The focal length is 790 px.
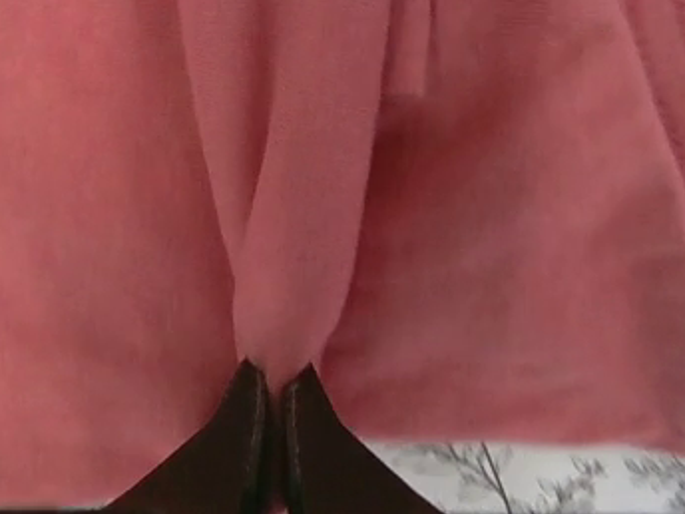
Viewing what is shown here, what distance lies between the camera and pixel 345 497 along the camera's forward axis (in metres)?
0.083

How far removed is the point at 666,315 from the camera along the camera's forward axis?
0.142 meters

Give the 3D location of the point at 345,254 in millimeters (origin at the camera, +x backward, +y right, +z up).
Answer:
(-127, 0, 0)

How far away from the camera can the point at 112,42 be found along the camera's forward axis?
0.127 m

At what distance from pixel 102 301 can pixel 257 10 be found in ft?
0.199

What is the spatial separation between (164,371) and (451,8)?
82 mm

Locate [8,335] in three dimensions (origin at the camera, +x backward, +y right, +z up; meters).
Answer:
(-0.145, -0.064, -0.015)

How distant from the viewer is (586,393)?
0.491 ft

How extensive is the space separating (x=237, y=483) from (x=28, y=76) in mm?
81

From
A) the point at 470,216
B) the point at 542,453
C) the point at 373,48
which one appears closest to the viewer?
the point at 373,48

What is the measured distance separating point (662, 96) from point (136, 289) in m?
0.096

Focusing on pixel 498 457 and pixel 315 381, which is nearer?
pixel 315 381

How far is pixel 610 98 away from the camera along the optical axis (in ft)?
0.424

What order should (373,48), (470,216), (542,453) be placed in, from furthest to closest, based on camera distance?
1. (542,453)
2. (470,216)
3. (373,48)

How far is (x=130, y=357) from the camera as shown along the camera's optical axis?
0.477ft

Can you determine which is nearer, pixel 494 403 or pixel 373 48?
pixel 373 48

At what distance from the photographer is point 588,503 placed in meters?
0.170

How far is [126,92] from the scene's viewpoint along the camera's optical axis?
130 millimetres

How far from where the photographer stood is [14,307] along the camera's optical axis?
143 mm

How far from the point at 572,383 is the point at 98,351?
0.293ft

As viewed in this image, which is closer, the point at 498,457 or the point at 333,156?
the point at 333,156

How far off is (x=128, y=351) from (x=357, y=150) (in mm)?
60

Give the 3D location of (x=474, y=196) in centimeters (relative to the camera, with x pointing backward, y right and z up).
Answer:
(-13.5, 2.2, 1.0)
